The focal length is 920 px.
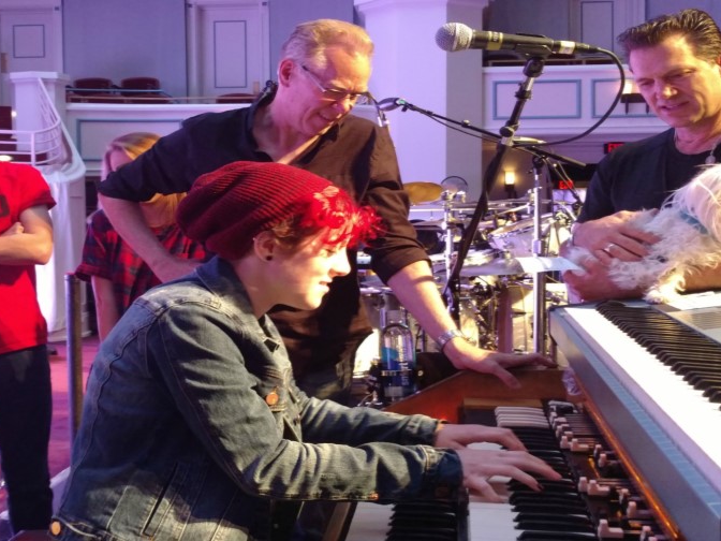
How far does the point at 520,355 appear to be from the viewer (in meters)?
2.11

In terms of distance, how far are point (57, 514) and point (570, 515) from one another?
84 centimetres

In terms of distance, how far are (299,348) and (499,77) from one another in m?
10.7

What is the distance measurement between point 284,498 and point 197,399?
0.21 meters

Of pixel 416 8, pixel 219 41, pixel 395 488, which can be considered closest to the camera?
pixel 395 488

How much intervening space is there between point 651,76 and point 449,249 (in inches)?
168

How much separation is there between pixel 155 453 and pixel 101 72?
1516 cm

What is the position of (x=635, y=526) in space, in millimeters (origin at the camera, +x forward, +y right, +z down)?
(1294, 388, 361)

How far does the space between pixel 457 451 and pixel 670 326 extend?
1.70 feet

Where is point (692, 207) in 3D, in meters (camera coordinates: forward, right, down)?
(2.06, 0.74, -0.14)

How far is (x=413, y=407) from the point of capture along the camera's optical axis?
212cm

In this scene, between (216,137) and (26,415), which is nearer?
(216,137)

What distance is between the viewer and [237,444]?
1421 mm

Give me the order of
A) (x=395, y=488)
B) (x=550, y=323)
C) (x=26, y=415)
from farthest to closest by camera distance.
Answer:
(x=26, y=415)
(x=550, y=323)
(x=395, y=488)

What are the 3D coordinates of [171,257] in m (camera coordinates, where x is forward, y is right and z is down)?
(2.49, -0.51, -0.04)

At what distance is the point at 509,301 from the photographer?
6817mm

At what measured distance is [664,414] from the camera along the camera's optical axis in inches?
41.6

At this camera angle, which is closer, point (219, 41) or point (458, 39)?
point (458, 39)

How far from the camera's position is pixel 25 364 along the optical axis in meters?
3.11

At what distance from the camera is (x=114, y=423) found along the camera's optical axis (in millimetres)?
1500

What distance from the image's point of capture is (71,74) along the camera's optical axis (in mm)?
15692

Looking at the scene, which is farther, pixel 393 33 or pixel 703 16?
pixel 393 33

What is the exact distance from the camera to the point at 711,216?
2.03m
